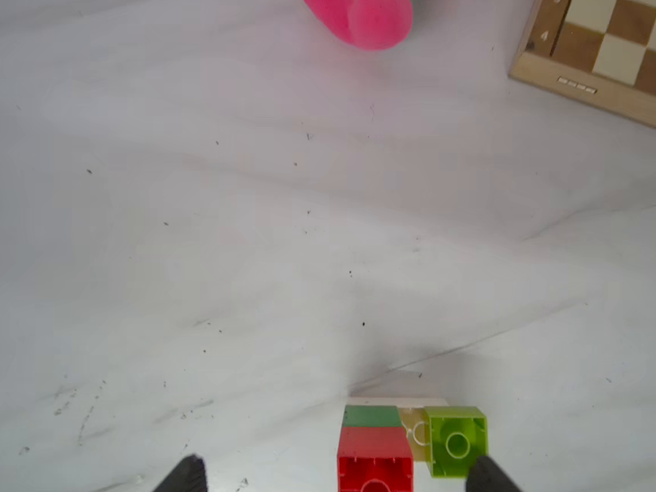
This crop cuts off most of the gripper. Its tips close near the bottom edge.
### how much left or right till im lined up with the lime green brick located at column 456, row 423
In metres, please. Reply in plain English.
The side offset from the fingertips to the lime green brick located at column 456, row 423 works out to 0.066 m right.

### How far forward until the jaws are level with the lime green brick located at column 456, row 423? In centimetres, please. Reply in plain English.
The forward offset of the lime green brick located at column 456, row 423 from the gripper's fingertips along the approach axis is 9.2 cm.

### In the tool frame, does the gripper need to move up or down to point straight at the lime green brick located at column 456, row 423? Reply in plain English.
In the tool frame, the vertical direction toward the lime green brick located at column 456, row 423 is down.

